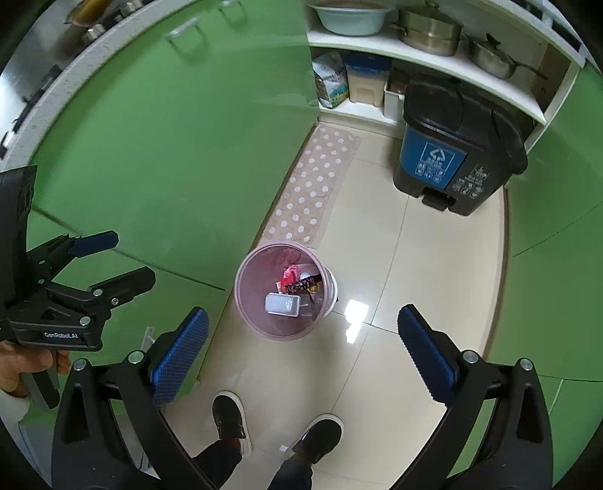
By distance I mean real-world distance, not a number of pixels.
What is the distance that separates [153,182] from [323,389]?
72.3 centimetres

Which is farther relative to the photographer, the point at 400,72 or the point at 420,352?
the point at 400,72

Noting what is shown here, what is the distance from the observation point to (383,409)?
1.903 feet

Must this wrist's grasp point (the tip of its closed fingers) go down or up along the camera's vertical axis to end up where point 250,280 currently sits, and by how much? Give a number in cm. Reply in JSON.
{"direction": "down", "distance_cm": 4.9}

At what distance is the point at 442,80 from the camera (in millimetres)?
514

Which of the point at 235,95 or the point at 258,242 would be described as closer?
the point at 235,95

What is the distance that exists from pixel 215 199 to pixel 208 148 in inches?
5.15

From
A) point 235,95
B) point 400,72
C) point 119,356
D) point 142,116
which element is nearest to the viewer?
point 142,116

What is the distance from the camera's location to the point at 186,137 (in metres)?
0.352

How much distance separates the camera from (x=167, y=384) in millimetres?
65

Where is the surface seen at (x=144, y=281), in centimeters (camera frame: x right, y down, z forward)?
(-10.8, 2.5, 13.2)

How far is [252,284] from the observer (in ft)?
1.802

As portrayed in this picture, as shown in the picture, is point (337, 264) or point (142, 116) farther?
point (337, 264)

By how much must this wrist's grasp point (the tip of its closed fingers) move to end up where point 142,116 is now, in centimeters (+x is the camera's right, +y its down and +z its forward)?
(-23.7, -22.7, 11.6)

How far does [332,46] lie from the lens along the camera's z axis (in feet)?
1.899

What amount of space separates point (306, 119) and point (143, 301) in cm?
81.1

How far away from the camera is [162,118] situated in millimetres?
285

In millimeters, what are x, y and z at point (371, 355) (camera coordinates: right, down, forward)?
(221, 350, 650)

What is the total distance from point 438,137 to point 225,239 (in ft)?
2.055

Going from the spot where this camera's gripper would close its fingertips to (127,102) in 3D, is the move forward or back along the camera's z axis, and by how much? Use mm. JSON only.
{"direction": "forward", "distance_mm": 79}

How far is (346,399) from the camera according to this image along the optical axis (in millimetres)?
613

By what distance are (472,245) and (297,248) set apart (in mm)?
676

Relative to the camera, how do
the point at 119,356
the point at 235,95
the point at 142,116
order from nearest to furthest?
the point at 142,116 < the point at 119,356 < the point at 235,95

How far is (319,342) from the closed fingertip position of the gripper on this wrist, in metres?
0.627

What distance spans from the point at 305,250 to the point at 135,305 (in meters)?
0.360

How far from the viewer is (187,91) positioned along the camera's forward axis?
0.299 metres

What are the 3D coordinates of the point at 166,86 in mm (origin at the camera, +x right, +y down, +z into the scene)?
(-213, -248, 255)
